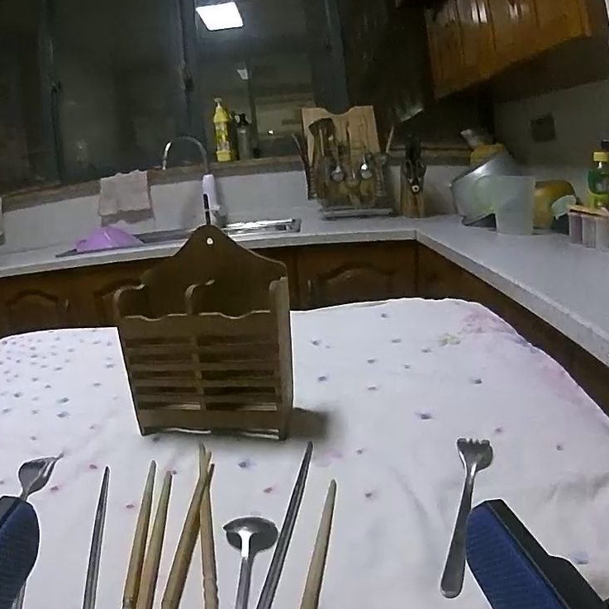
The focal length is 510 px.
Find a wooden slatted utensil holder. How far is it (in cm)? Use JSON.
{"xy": [205, 321], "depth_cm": 42.9}
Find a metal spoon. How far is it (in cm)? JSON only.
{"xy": [246, 534], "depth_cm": 32.9}
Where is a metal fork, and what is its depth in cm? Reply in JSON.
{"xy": [476, 451], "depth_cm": 38.0}
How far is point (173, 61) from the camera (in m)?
1.97
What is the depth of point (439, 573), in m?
0.27
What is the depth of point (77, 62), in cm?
201.1
